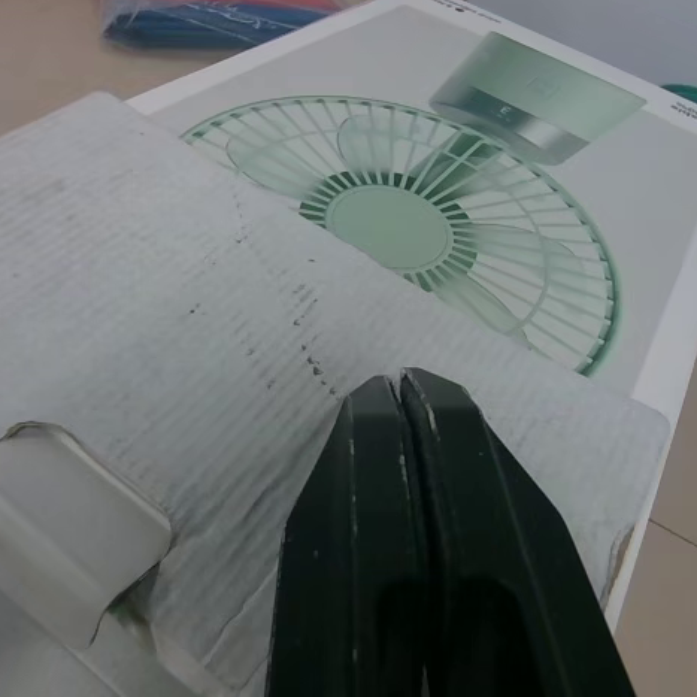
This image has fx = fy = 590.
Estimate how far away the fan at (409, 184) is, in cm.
15.4
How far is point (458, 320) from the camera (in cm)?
12.0
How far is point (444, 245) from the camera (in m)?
0.135
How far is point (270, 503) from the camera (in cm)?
8.9
